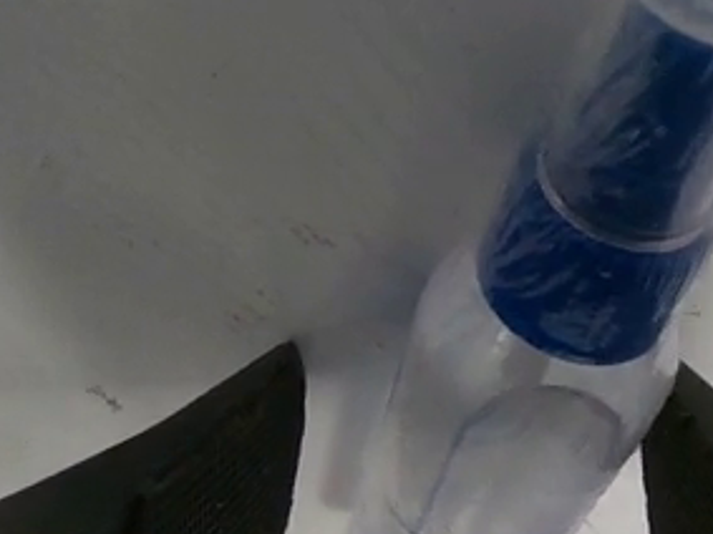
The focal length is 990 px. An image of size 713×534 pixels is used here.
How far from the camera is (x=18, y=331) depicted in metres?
0.144

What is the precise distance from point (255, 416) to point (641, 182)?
0.186ft

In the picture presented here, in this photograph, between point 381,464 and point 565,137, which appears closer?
point 565,137

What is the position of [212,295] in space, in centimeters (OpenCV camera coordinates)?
(-1.9, 0.4, 13.7)

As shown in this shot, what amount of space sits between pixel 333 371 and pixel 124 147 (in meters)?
0.050

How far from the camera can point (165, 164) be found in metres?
0.118

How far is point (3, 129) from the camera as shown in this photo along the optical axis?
0.115 meters

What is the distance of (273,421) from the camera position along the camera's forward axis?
0.132 m

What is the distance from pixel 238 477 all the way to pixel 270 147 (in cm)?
3.8

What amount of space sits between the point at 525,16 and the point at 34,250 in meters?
0.069

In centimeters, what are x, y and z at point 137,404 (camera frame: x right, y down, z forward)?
(-3.3, 2.1, 15.9)

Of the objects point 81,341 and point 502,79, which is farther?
point 81,341

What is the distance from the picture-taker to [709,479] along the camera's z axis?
0.091m

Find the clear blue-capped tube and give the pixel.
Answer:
(547, 386)

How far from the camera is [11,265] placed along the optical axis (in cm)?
13.3

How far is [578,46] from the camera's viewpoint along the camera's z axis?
10.2 centimetres

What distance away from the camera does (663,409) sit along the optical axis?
0.385 ft

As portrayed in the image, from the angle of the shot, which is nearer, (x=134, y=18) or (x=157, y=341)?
(x=134, y=18)
